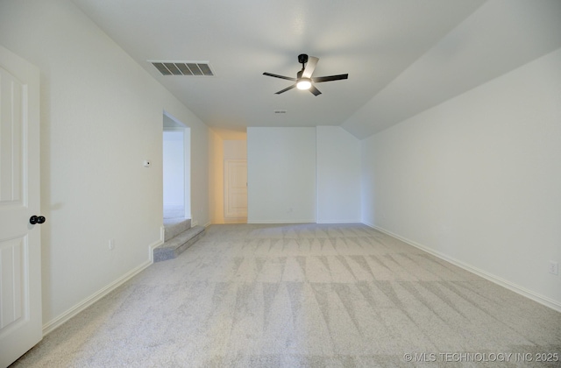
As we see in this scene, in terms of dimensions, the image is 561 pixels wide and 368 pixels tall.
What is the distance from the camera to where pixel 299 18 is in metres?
2.04

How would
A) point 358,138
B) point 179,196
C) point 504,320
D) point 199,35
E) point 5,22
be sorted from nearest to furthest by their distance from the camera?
point 5,22, point 504,320, point 199,35, point 358,138, point 179,196

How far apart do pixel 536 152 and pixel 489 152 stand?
466 mm

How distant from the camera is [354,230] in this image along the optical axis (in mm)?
5102

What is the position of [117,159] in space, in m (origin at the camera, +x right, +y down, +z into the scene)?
(-1.86, -0.29, 2.45)

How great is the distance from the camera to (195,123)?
4.93 m

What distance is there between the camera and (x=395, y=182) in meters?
4.47

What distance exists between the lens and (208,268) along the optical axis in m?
2.88

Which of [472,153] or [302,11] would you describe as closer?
[302,11]

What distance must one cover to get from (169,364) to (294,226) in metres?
4.40

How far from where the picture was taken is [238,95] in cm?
379

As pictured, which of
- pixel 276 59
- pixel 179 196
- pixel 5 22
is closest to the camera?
pixel 5 22

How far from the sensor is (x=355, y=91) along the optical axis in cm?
369

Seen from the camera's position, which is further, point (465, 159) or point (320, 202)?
point (320, 202)

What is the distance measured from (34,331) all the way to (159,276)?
3.89 ft

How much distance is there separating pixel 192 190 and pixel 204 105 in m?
1.82

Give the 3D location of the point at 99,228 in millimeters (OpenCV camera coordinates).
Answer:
(-1841, 450, 2174)

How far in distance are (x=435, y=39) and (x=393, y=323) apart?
2857 mm

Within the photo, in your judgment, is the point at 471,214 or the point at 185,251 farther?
the point at 185,251

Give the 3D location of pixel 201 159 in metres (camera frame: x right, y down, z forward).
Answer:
(-1.97, -0.60, 5.31)

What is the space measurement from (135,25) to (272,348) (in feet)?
10.3

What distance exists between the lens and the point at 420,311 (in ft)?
6.26

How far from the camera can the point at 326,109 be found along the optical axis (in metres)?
4.60
